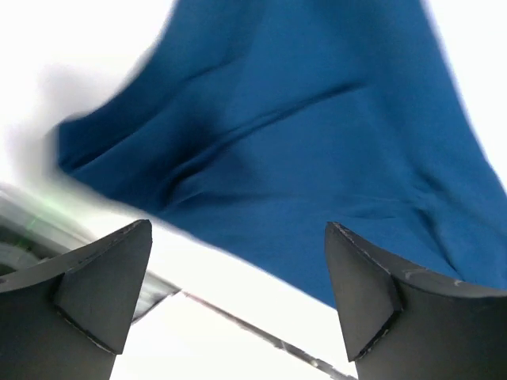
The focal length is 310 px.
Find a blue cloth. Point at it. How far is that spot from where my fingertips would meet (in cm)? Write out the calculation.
Where the fingertips would meet: at (236, 228), depth ≈ 14.9 cm
Blue cloth: at (275, 119), depth ≈ 20.9 cm
Ahead = object depth − fingertip depth = 20.9 − 14.9 = 6.0 cm
Right of the fingertips ≈ 2.4 cm
Down from the fingertips ≈ -6.6 cm
Distance = √(ahead² + right² + down²) = √(6.0² + 2.4² + (-6.6)²) = 9.2 cm
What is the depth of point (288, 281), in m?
0.303
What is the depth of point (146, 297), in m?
0.278
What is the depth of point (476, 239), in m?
0.326
